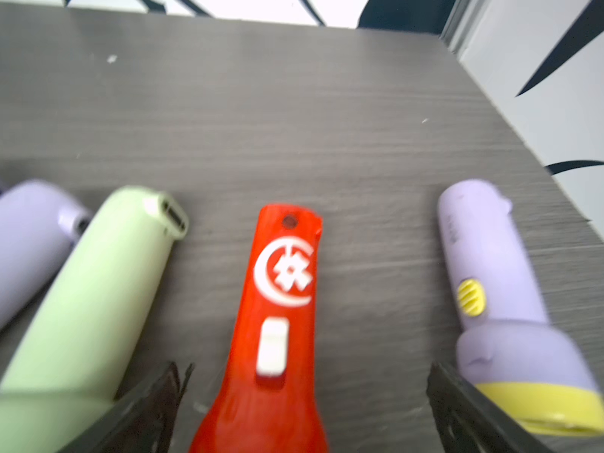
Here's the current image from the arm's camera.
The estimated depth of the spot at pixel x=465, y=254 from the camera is 137 mm.
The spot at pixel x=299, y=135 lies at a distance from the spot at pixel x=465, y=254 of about 152 mm.
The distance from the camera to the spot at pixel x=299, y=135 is 220 mm.
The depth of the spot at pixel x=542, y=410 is 91 mm.
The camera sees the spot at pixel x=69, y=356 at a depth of 93 mm.
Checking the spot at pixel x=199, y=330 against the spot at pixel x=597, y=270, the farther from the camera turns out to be the spot at pixel x=597, y=270.
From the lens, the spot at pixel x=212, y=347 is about 127 mm away.
